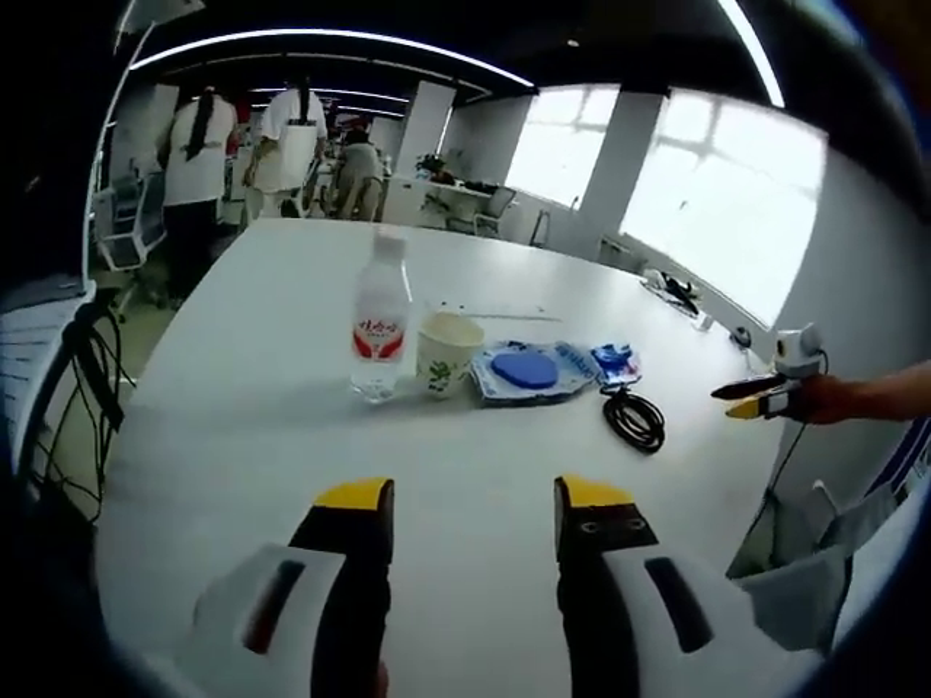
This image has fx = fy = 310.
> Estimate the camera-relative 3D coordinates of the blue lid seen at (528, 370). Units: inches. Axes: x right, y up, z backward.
(3.0, -1.3, -16.8)
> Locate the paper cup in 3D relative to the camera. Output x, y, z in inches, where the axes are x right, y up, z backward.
(-1.0, 0.4, -13.0)
